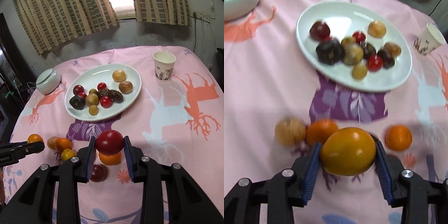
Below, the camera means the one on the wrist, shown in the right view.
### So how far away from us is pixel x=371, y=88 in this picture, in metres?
0.233 metres

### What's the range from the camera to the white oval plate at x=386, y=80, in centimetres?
28.1 centimetres

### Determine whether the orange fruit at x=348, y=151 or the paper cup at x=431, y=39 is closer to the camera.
The orange fruit

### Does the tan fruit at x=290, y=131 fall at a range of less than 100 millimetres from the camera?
No

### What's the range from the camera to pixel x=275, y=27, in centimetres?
25.9 centimetres

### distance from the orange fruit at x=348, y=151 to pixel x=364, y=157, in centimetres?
1.2 centimetres

